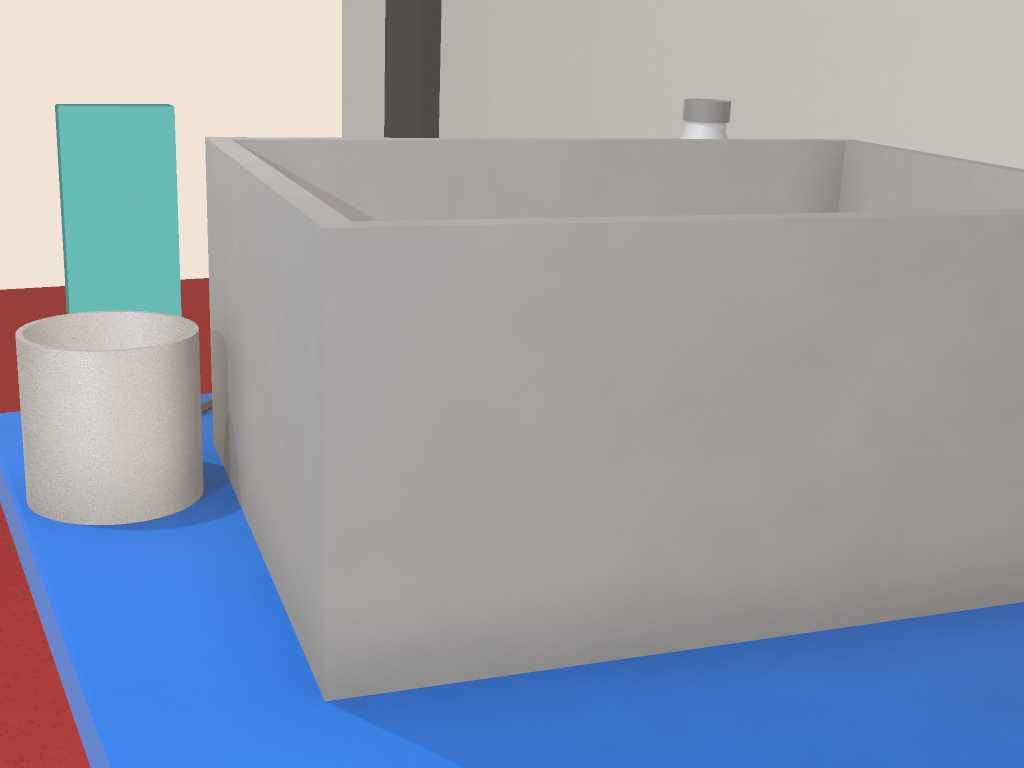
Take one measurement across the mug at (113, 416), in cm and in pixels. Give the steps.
Physical size: about 8.2 cm
Edges: (21, 421), (200, 413)
Apparent size = sqrt((200 - 21)^2 + (421 - 413)^2) = 179 px
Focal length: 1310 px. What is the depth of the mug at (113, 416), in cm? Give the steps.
Depth = focal length * physical size / apparent size = 1310 * 8.2 / 179 = 60.0 cm
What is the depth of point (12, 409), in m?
3.492
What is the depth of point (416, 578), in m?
0.467
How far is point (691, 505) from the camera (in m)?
0.499
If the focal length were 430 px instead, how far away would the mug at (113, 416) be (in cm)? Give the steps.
Depth = focal length * physical size / apparent size = 430 * 8.2 / 179 = 19.7 cm
